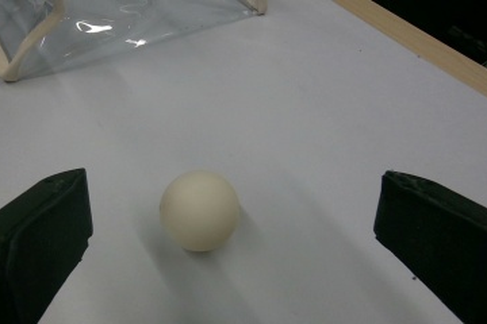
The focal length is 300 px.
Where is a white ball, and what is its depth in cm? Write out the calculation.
Location: (199, 201)
Opposite edges: (199, 170), (199, 250)
Size in the image = 250 - 170 = 80 px
True size ≈ 3.7 cm
Depth = focal length × true size / size in the image = 300 × 3.7 / 80 = 13.9 cm
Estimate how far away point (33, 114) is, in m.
0.197
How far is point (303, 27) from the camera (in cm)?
29.3
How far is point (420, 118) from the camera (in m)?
0.231
